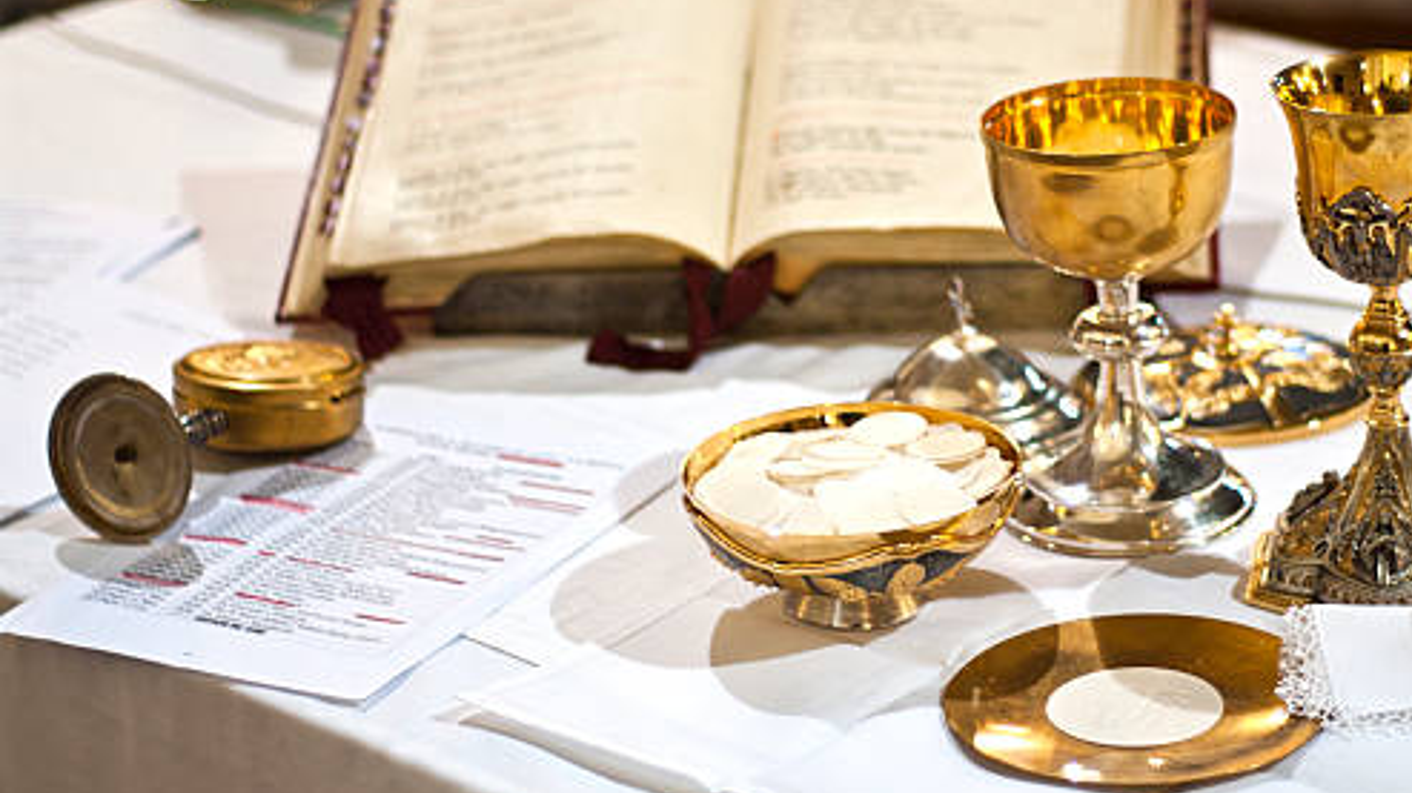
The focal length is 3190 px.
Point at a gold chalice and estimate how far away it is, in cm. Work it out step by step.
Pixel: (1384, 244)
Endpoints: (1384, 50), (1390, 599)
Apparent size = sqrt((1390 - 1384)^2 + (599 - 50)^2) = 549 px
Real size: about 22.6 cm
Depth = focal length * real size / apparent size = 3190 * 22.6 / 549 = 131.3 cm
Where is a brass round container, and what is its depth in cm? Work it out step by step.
Pixel: (273, 393)
Endpoints: (173, 387), (362, 399)
Apparent size = sqrt((362 - 173)^2 + (399 - 387)^2) = 189 px
Real size: about 8.7 cm
Depth = focal length * real size / apparent size = 3190 * 8.7 / 189 = 146.8 cm
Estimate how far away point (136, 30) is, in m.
2.17
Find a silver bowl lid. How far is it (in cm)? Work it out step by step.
Pixel: (983, 382)
Endpoints: (915, 350), (1075, 422)
Apparent size = sqrt((1075 - 915)^2 + (422 - 350)^2) = 175 px
Real size: about 8.2 cm
Depth = focal length * real size / apparent size = 3190 * 8.2 / 175 = 149.5 cm
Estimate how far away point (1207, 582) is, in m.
1.34
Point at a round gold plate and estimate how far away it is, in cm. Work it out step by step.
Pixel: (1124, 642)
Endpoints: (943, 699), (1318, 722)
Apparent size = sqrt((1318 - 943)^2 + (722 - 699)^2) = 376 px
Real size: about 14.7 cm
Depth = focal length * real size / apparent size = 3190 * 14.7 / 376 = 124.7 cm
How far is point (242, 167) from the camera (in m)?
1.91
